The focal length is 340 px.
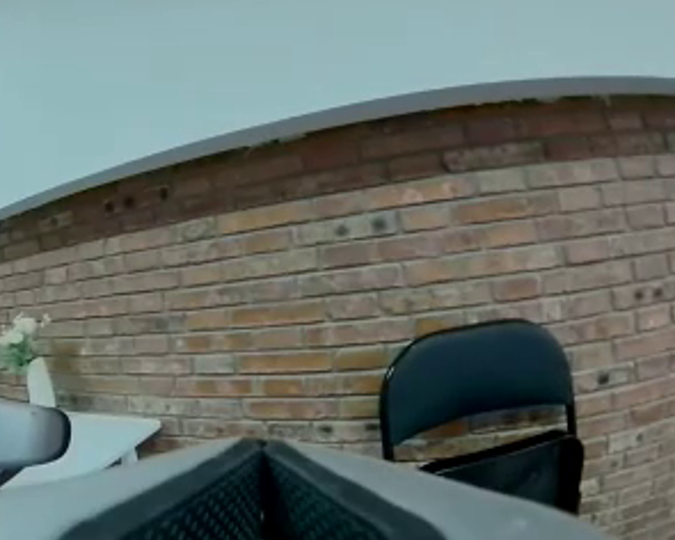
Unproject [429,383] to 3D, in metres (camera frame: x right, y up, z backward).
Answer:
(0.182, -0.219, -0.671)

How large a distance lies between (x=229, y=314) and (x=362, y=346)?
1.061 feet

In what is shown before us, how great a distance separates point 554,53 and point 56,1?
53.02 inches

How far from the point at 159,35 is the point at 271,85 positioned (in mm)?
341

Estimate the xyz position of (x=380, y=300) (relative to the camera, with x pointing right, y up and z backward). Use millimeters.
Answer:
(97, -68, -779)

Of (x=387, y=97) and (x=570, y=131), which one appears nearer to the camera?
(x=387, y=97)

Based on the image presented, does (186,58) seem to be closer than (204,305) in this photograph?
Yes

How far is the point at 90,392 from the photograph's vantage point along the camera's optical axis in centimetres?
86.3

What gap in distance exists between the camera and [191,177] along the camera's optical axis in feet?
2.670

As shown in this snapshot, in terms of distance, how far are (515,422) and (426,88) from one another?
0.741m

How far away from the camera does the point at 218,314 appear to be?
816 millimetres

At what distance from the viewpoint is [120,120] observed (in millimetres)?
682

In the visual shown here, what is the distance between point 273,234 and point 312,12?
1.633 feet

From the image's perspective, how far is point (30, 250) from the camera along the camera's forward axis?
0.874 metres

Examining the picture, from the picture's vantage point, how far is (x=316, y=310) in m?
0.793

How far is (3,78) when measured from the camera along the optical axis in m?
0.720

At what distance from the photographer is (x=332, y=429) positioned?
2.611 feet

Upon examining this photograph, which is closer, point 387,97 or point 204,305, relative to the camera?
point 387,97

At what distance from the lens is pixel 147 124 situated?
0.675 m

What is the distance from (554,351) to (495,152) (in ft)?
1.462

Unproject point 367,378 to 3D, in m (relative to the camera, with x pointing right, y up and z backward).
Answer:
(0.071, -0.246, -0.786)
